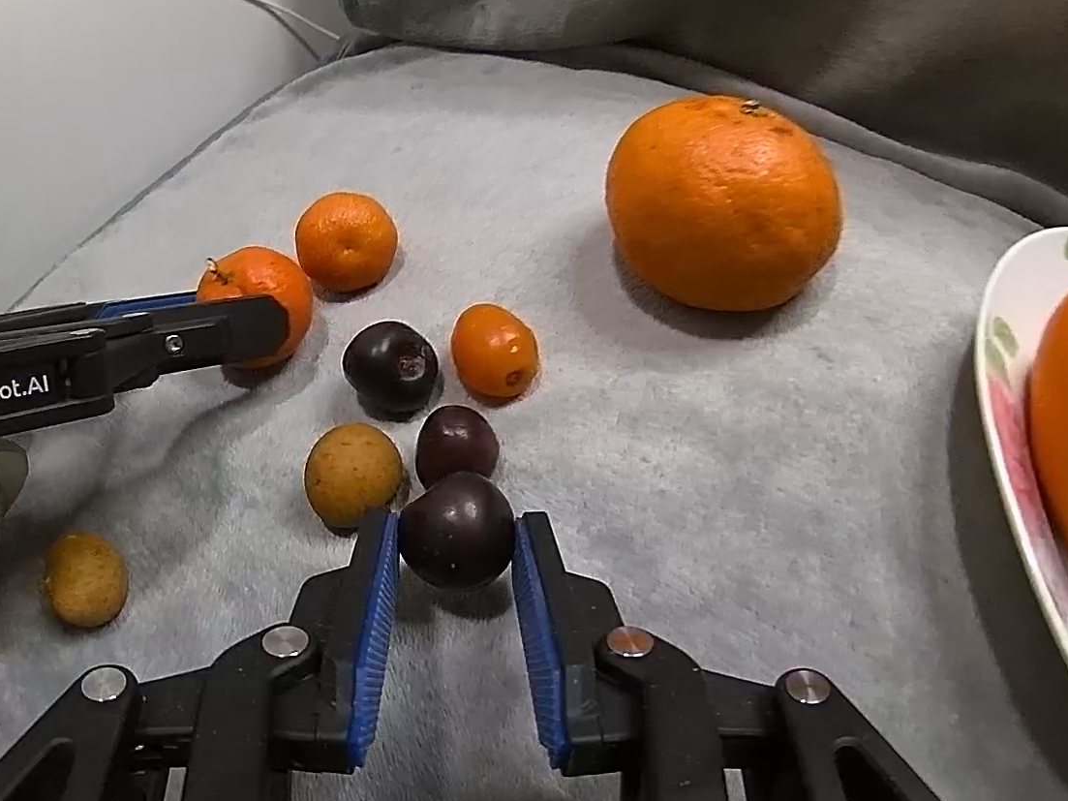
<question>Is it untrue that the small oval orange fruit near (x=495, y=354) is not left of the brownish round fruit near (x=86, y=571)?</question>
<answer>No.</answer>
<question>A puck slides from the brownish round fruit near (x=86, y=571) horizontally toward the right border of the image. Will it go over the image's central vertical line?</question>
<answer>Yes.</answer>
